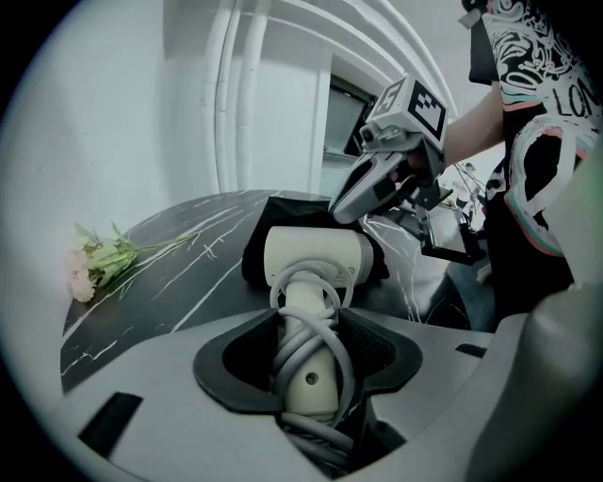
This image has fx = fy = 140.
Camera distance of the spot at pixel [186, 204]? Measure in cm. Reply in plain English.
The camera is 40.7 cm from the spot at pixel [186, 204].
Along the viewing direction, how far away is the handle at pixel [311, 361]? Measure in cm. Reply in plain English.
Around 6.4 cm.
For this image, is the camera closer to the spot at pixel [311, 327] or not, when compared with the spot at pixel [419, 320]?
yes
Now find how far the handle at pixel [311, 361] is from the spot at pixel [311, 327]. Measure in cm. Reply in plain English.
Straight line: 2.0 cm.
